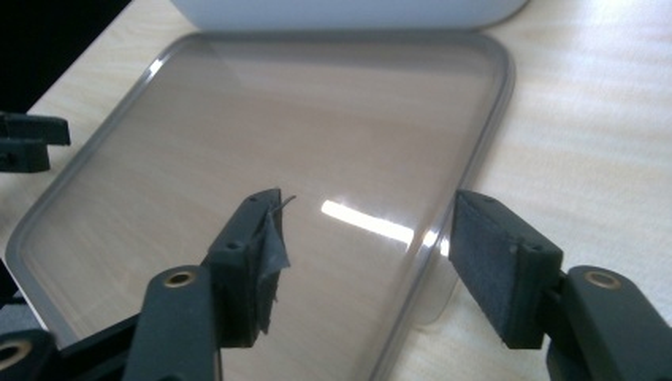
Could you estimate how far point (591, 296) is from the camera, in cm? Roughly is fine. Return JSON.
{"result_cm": 6}
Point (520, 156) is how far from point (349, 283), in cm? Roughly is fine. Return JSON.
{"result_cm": 9}
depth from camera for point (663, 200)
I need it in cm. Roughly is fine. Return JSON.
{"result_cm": 12}
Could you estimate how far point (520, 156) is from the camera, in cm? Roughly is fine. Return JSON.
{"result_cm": 15}
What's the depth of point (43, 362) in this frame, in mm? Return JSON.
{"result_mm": 52}
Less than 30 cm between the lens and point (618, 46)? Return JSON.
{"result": true}
